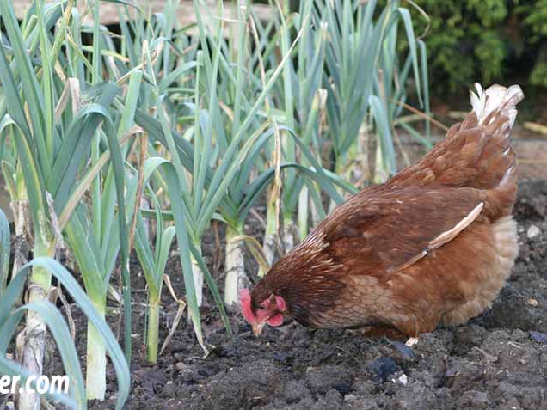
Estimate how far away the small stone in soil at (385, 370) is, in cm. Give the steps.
Opposite edges: (373, 376), (393, 359)
Physical span ~ 7.4 cm
Apparent span = sqrt((393 - 373)**2 + (376 - 359)**2) = 26 px
Focal length ~ 840 px
Depth = focal length * physical span / apparent span = 840 * 7.4 / 26 = 239.1 cm
